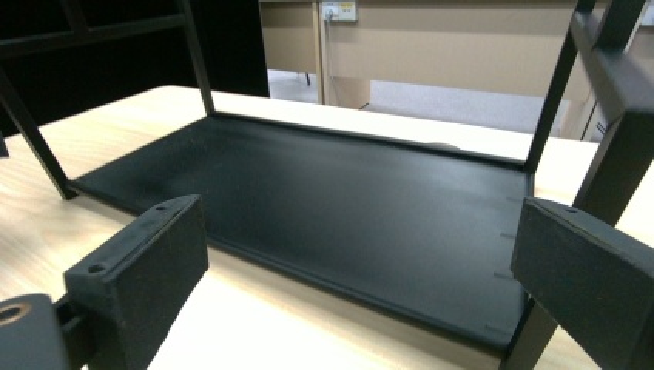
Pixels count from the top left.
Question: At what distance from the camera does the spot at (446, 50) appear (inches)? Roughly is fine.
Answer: It's about 52 inches away.

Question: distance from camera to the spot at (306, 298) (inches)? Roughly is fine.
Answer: The depth is 8 inches.

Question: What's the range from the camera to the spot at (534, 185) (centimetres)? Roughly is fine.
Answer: Depth: 27 centimetres.

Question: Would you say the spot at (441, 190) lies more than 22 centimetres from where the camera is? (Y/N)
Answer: Y

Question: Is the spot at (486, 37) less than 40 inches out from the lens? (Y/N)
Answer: N

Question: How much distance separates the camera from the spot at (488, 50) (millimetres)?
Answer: Looks like 1259 millimetres.

